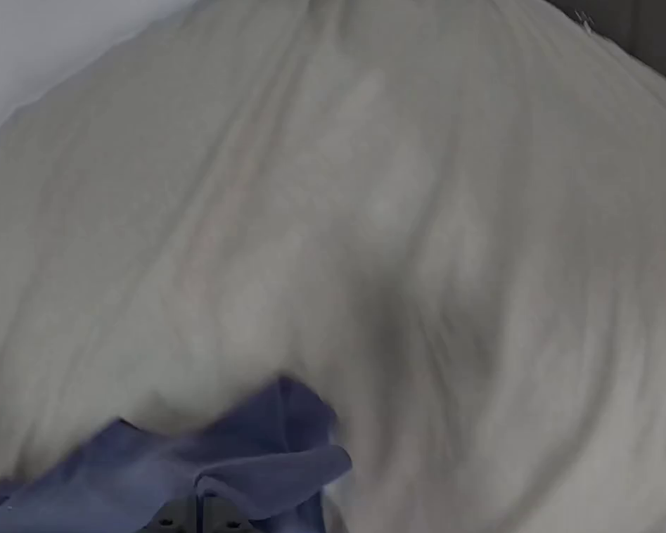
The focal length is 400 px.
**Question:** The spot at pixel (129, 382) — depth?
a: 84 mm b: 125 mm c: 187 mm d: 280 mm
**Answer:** d

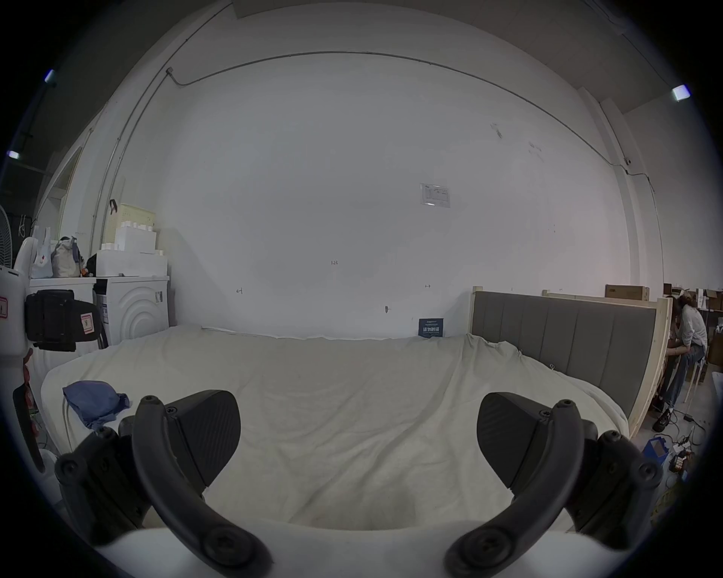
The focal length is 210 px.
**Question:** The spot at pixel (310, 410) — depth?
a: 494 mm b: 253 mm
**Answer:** a

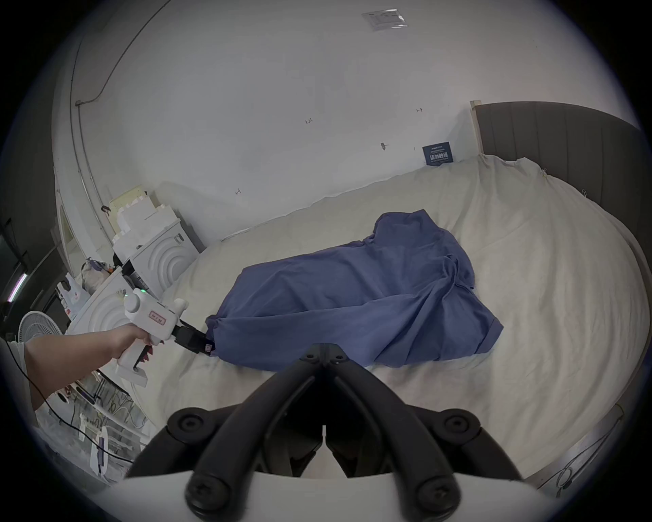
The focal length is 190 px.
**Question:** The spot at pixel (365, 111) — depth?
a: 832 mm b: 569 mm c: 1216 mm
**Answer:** a

